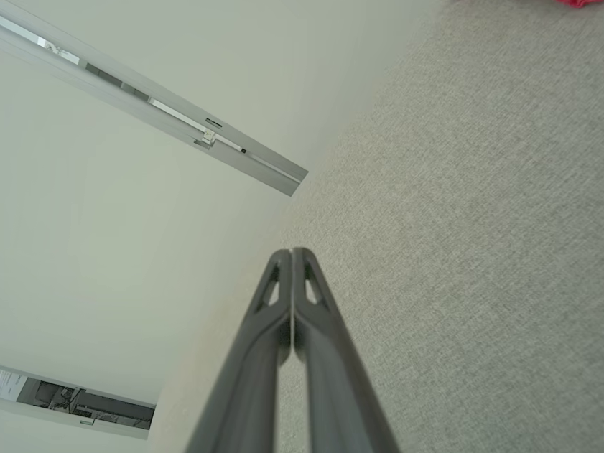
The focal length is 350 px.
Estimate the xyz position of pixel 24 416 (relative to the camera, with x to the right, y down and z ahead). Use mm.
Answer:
(-746, 511, 880)

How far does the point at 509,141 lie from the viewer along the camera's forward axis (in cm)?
20.7

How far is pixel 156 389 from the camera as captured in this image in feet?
3.99

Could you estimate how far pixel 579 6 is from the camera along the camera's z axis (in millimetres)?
202

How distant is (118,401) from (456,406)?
54.72 inches

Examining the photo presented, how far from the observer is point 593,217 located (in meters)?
0.16

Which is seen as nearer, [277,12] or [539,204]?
[539,204]

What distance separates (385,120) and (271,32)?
428mm

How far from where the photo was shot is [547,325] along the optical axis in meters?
0.15

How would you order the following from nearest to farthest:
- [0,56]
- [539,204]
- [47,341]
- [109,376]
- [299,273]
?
[299,273]
[539,204]
[0,56]
[47,341]
[109,376]

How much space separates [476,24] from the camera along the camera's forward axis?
0.28 metres

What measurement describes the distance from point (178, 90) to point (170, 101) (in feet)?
0.10

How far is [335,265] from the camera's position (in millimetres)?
298

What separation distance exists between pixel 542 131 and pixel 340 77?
0.58 m

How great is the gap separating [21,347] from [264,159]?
97.9 cm

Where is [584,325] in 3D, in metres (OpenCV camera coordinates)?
(0.112, 0.039, 0.144)

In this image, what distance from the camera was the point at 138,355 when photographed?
1.11 metres

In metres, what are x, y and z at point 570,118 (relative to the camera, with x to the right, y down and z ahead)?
(0.134, -0.054, 0.182)

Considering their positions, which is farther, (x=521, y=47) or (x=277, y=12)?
(x=277, y=12)

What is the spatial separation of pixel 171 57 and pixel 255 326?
2.330 feet

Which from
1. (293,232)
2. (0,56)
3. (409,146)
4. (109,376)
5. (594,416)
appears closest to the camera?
(594,416)

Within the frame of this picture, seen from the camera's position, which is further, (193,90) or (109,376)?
(109,376)

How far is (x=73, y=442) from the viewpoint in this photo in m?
0.90
